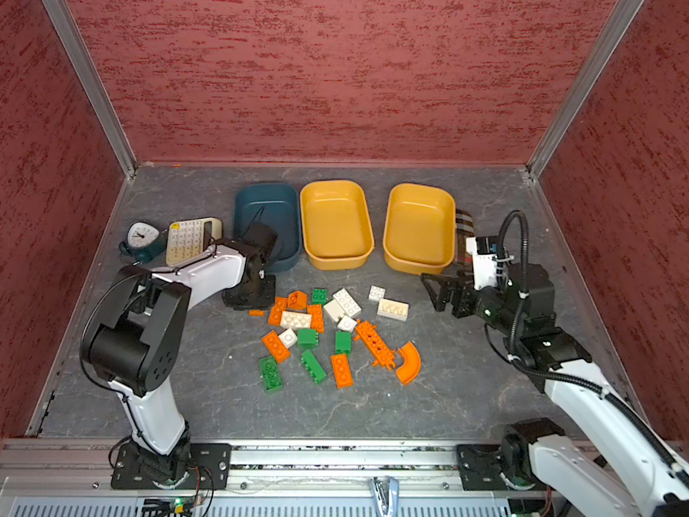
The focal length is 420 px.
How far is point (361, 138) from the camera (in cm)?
120.7
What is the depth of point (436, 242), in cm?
107.4
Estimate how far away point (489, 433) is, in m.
0.796
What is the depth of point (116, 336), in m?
0.491
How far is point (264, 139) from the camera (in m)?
1.210
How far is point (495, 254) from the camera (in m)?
0.711
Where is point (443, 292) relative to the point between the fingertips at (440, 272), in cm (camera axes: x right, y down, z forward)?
-2.4, 1.9, -9.9
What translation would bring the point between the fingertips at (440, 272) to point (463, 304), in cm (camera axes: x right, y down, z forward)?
1.2, 4.1, -9.7
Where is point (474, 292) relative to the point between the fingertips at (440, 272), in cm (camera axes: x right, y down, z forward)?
3.0, 1.9, -10.1
